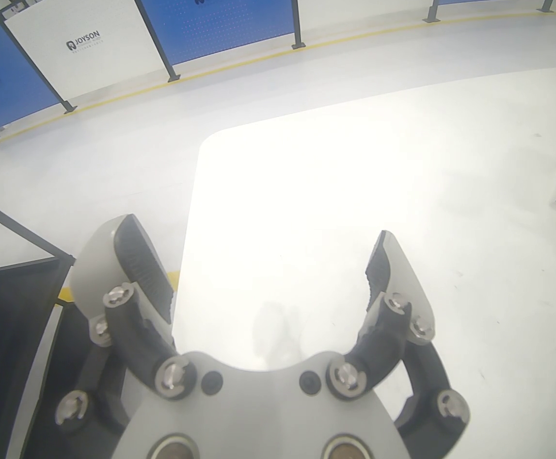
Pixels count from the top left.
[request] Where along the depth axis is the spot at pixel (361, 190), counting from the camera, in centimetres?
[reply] 31.5 cm or so.
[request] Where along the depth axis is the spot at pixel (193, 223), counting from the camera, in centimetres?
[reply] 33.4 cm or so.
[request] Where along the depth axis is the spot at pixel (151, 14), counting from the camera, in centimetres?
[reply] 202.8 cm or so.
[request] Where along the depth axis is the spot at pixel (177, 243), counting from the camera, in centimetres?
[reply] 120.9 cm or so.
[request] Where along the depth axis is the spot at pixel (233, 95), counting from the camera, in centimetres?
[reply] 204.3 cm or so.
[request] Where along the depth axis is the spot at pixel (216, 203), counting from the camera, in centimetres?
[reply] 35.0 cm or so.
